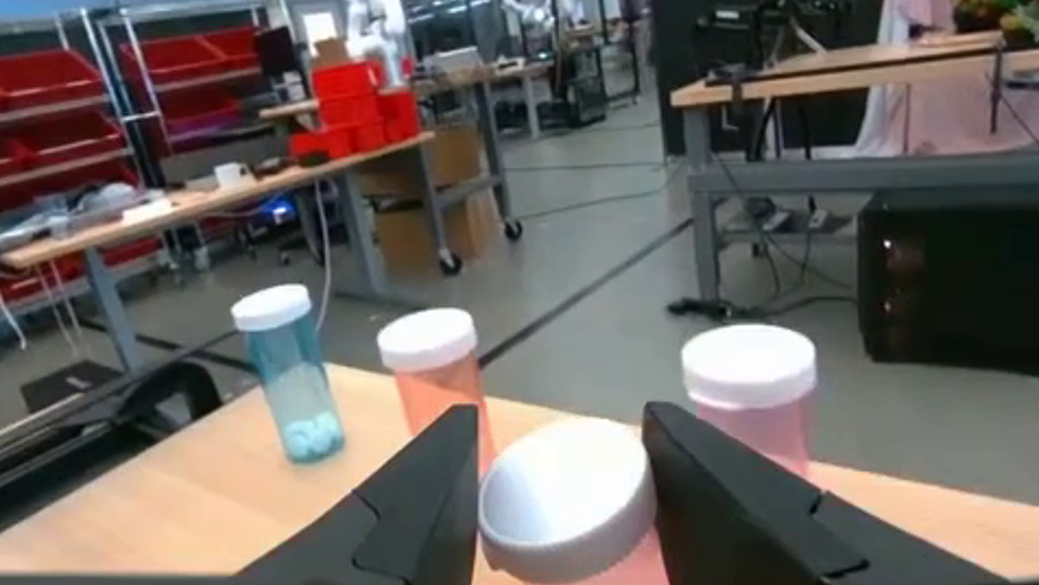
- A robot ignoring depth compares the image sizes of the white cap near (566, 505) and the pink medicine bottle near (426, 341). Would it underestimate or overestimate the true size of the white cap near (566, 505) relative to the pink medicine bottle near (426, 341)?
- overestimate
- If a card slides sideways across the lens and the white cap near (566, 505) is still visible after the blue bottle near (276, 324) is hidden, which side did the card come from, right or left?
- left
- If you widened the canvas to add room next to the white cap near (566, 505) on the side away from the blue bottle near (276, 324), which edge would you extend, left or right?
- right
- In a camera frame with z pointing forward, is the z-offset from the white cap near (566, 505) to the pink medicine bottle near (426, 341) negative or positive?
- positive
